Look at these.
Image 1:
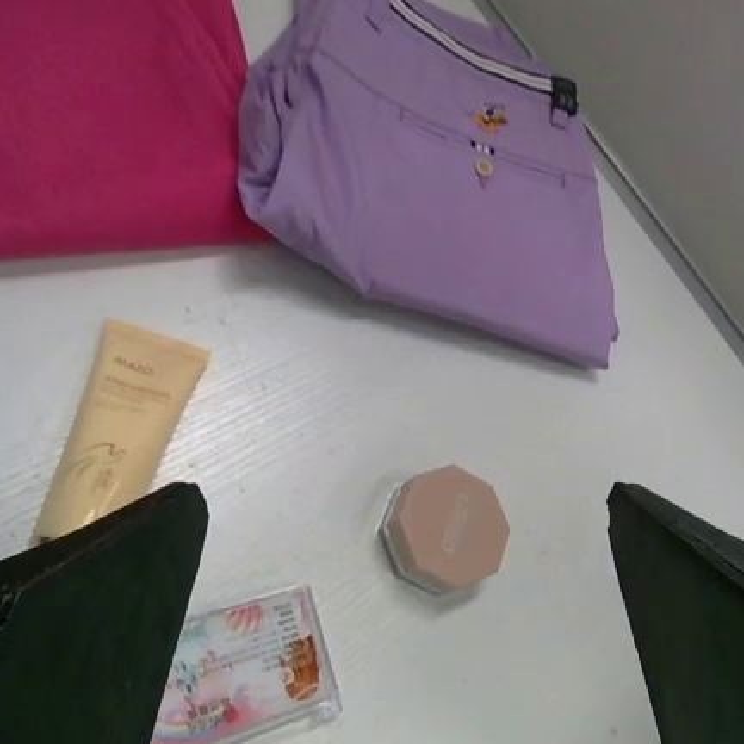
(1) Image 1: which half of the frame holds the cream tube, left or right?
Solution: Left.
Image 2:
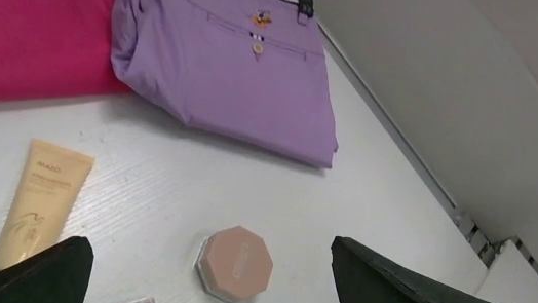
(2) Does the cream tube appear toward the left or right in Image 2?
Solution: Left.
